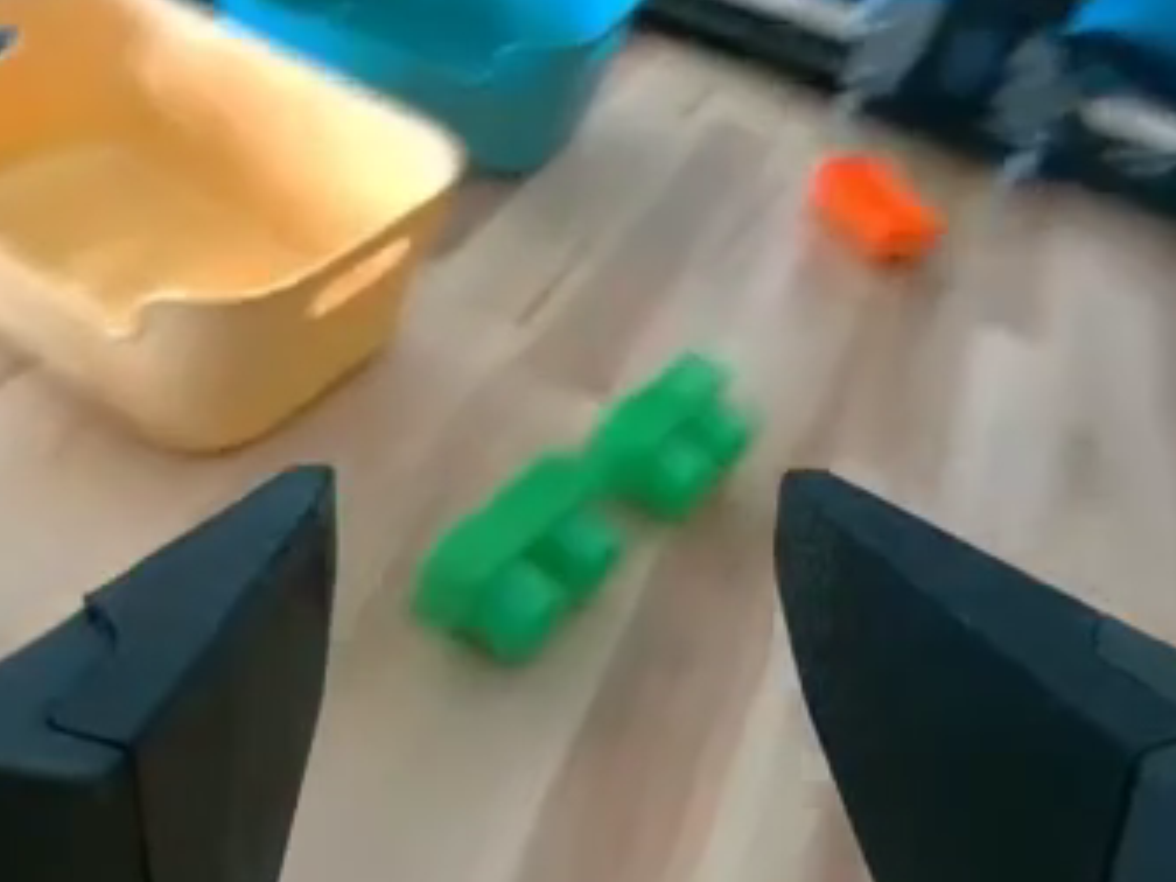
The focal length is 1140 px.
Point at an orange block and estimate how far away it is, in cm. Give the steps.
Position in the image: (873, 211)
Endpoints: (820, 169), (928, 246)
Span in the image = sqrt((928 - 820)^2 + (246 - 169)^2) = 133 px
Actual span ≈ 6.9 cm
Distance from the camera = focal length * actual span / span in the image = 1140 * 6.9 / 133 = 59.1 cm
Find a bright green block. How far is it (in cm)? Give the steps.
Position in the image: (670, 439)
Endpoints: (615, 496), (726, 384)
Span in the image = sqrt((726 - 615)^2 + (496 - 384)^2) = 158 px
Actual span ≈ 5.9 cm
Distance from the camera = focal length * actual span / span in the image = 1140 * 5.9 / 158 = 42.6 cm
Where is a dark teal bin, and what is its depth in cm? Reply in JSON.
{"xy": [439, 1], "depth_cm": 66.2}
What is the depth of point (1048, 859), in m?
0.07
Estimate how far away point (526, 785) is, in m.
0.31
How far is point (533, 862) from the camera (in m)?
0.29
